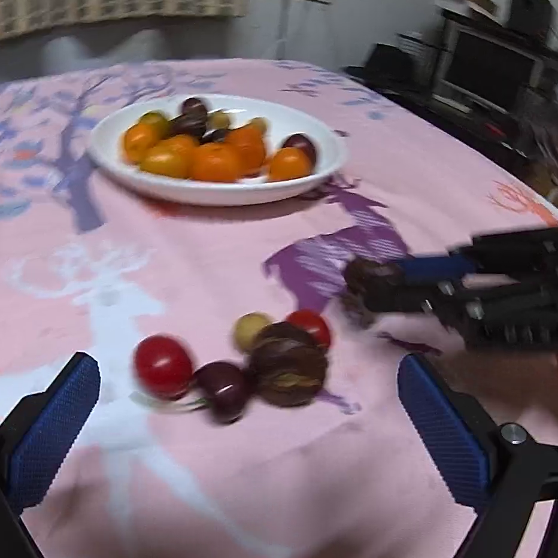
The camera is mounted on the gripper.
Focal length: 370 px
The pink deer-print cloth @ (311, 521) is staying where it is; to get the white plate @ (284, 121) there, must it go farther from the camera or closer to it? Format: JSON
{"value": "closer"}

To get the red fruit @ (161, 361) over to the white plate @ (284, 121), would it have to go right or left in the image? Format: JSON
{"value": "right"}

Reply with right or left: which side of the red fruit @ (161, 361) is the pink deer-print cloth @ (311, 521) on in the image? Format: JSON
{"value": "right"}

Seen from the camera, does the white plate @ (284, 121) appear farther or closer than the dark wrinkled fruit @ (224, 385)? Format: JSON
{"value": "farther"}

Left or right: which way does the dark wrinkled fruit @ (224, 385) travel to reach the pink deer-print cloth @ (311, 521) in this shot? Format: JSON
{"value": "right"}

